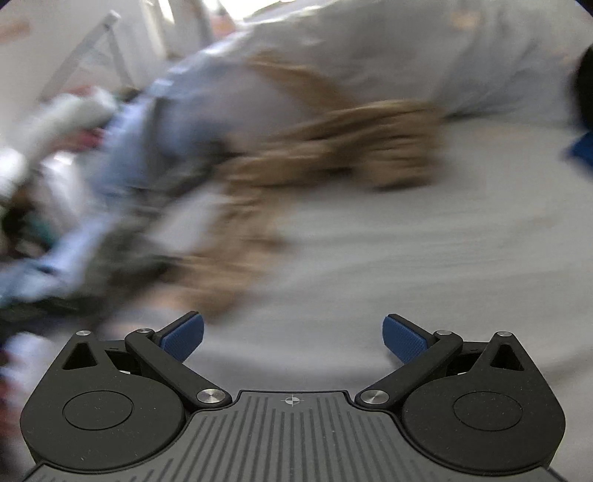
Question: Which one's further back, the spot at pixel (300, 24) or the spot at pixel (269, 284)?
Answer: It would be the spot at pixel (300, 24).

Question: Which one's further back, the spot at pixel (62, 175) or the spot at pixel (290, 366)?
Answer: It would be the spot at pixel (62, 175).

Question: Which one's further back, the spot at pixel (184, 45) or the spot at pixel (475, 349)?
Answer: It would be the spot at pixel (184, 45).

